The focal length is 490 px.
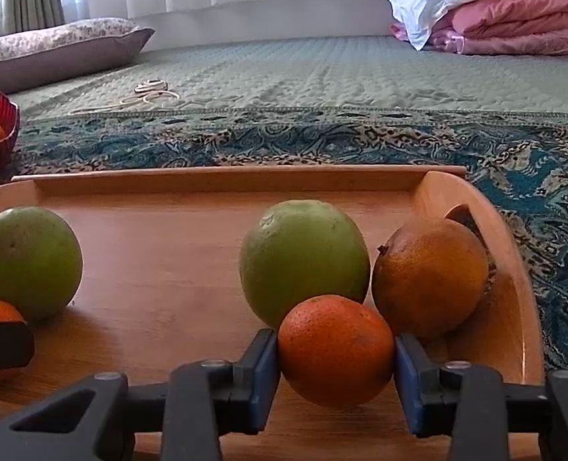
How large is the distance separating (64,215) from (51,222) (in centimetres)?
14.0

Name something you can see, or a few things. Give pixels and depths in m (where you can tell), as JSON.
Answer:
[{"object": "green fruit", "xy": [304, 258], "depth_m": 0.193}, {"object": "brownish-orange fruit", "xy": [430, 278], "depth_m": 0.181}, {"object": "pillow", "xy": [45, 54], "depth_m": 1.189}, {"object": "green mattress", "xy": [376, 79]}]

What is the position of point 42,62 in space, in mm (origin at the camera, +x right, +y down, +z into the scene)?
(-686, -459, 1199)

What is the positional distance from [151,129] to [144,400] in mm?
539

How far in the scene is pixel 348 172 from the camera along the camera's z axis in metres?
0.35

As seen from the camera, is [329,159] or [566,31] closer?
[329,159]

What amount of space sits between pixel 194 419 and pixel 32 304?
16.8cm

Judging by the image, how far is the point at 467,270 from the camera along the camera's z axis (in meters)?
0.18

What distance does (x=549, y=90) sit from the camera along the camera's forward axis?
0.73 meters

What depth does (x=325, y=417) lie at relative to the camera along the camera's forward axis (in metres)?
0.16

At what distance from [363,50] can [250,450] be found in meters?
1.24

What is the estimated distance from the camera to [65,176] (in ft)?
1.26

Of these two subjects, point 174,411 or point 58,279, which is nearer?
point 174,411

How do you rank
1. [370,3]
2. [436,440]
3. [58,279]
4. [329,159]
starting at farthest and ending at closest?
[370,3] > [329,159] > [58,279] > [436,440]

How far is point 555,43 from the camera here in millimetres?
1112

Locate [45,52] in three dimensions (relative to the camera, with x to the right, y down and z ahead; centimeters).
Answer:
(-67.5, -48.5, 118.6)

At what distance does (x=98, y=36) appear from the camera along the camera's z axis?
1238 millimetres

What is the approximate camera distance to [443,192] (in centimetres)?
29.8
